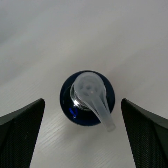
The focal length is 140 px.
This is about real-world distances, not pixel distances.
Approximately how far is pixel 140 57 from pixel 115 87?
0.272 ft

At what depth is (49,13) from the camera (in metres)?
0.31

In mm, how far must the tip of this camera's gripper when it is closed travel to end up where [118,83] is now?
137

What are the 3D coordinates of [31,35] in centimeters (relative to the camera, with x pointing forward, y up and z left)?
(29.8, 10.7, 11.5)

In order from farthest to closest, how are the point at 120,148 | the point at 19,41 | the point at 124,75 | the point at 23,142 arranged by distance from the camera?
1. the point at 19,41
2. the point at 124,75
3. the point at 120,148
4. the point at 23,142

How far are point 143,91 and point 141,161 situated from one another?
18.5 centimetres

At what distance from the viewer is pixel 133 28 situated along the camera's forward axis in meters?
0.30

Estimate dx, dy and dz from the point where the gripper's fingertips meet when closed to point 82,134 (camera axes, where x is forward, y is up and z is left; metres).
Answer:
(0.094, -0.073, 0.002)

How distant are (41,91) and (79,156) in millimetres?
138

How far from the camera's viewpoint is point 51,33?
29.8 centimetres

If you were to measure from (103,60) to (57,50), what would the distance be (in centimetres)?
9.7

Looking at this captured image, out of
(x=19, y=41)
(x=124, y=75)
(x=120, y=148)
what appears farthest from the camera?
(x=19, y=41)

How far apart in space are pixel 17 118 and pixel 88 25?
10.46 inches

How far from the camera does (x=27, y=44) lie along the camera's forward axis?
0.29 metres

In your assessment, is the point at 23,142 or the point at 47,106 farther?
the point at 47,106

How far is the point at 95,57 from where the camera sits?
281mm

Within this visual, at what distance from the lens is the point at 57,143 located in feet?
0.79

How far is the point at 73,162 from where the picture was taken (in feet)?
0.76

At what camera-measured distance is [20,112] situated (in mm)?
100

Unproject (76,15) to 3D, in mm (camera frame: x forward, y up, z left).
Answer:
(309, 154, 16)

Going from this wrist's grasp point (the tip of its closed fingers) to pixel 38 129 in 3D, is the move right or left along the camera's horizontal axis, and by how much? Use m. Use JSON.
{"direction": "left", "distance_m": 0.043}

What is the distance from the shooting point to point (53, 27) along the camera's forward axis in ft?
0.99

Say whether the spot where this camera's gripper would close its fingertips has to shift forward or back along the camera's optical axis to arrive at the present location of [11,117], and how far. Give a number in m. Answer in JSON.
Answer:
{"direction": "back", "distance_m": 0.058}

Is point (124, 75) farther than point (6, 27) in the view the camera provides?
No

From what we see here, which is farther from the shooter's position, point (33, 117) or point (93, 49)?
point (93, 49)

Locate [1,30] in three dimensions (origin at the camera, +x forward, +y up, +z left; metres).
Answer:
(0.302, 0.118, 0.183)

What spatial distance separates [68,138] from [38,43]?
0.20 metres
